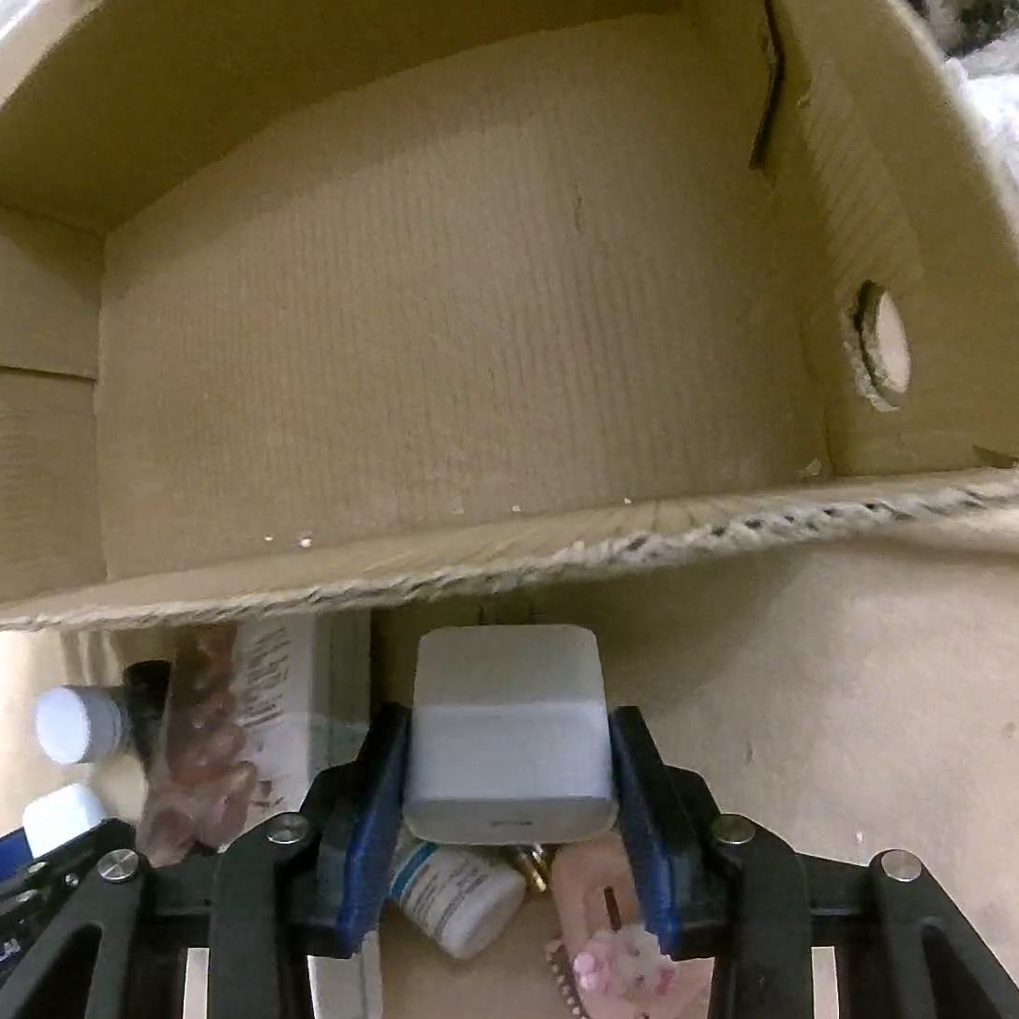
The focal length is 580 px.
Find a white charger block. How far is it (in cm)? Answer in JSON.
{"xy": [508, 761], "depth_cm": 10.5}
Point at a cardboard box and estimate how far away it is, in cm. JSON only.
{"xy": [341, 266], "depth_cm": 17.2}
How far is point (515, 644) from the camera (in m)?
0.12
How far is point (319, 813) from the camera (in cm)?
8.2
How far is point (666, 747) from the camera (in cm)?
13.6
